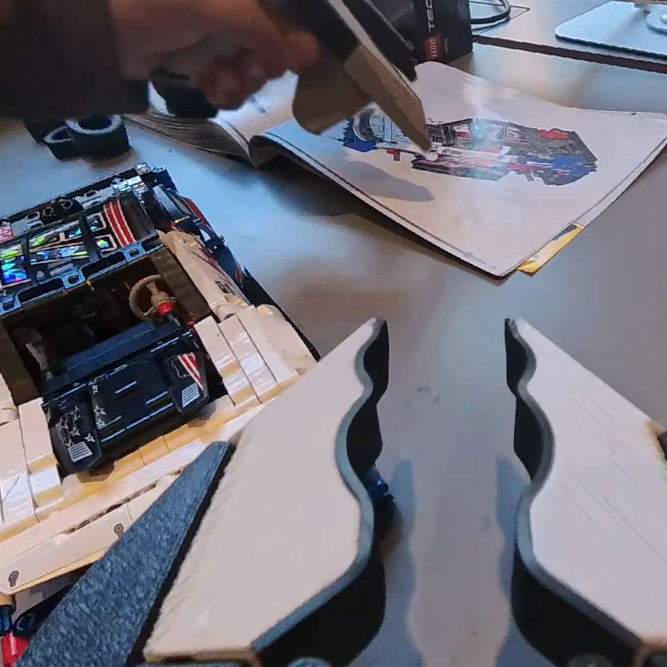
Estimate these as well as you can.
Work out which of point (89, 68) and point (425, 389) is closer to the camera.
Point (425, 389).
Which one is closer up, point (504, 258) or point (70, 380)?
Point (70, 380).
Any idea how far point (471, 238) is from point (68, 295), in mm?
About 198 millimetres.
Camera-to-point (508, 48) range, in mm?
About 539 millimetres.
